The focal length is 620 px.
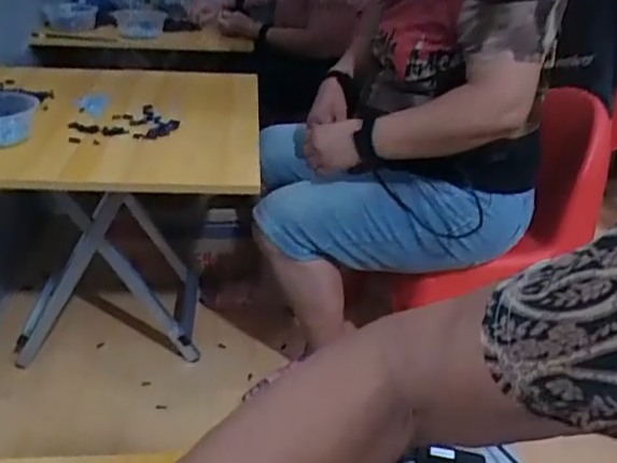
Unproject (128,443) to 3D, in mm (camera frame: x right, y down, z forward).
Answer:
(-355, 418, 1213)

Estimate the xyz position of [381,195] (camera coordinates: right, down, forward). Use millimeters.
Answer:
(123, -61, 1050)

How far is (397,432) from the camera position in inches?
13.66

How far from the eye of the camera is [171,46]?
1.741 metres

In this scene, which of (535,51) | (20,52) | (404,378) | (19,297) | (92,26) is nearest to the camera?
(404,378)

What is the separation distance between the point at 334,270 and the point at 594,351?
0.854 m

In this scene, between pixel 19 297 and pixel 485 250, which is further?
pixel 19 297

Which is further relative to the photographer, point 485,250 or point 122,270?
point 122,270

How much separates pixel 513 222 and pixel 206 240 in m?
0.739

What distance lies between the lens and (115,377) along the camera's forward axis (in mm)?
1268

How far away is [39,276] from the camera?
4.869ft

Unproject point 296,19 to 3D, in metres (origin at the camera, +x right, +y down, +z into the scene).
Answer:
(-0.031, -0.550, 1.613)

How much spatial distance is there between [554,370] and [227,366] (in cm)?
111.6

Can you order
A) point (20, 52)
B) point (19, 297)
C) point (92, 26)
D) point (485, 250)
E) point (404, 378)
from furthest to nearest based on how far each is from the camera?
point (92, 26) → point (20, 52) → point (19, 297) → point (485, 250) → point (404, 378)

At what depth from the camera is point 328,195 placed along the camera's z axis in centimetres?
106.9

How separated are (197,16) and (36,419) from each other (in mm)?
1331

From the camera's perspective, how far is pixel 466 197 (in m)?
1.028

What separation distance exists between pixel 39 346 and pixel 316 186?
27.30 inches

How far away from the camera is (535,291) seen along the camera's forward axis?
0.301m

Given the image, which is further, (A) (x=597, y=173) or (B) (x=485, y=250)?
(A) (x=597, y=173)

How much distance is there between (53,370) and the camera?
4.167ft

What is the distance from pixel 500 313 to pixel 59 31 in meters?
1.712

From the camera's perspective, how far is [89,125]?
1.135m
